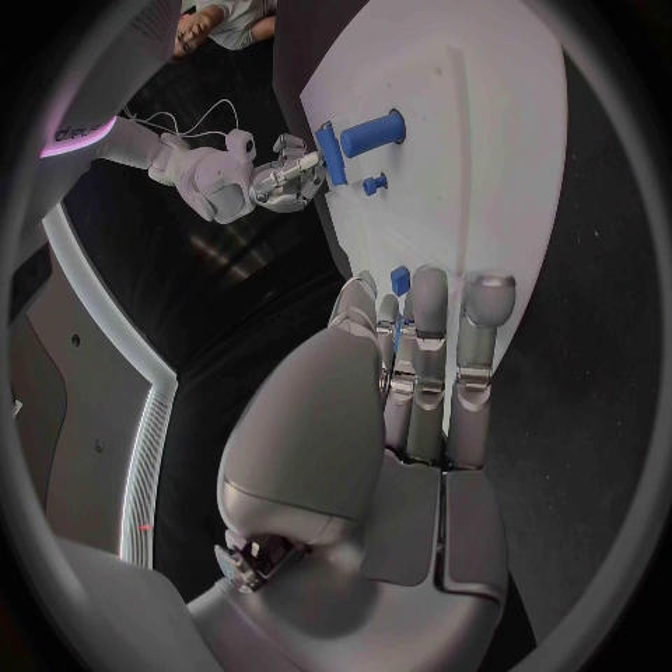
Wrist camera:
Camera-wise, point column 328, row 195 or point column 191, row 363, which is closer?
point column 328, row 195
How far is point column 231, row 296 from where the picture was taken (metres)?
around 0.964m
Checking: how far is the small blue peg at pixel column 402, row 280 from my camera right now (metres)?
around 0.182m
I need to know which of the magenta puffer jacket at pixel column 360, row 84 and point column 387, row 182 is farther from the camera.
magenta puffer jacket not visible
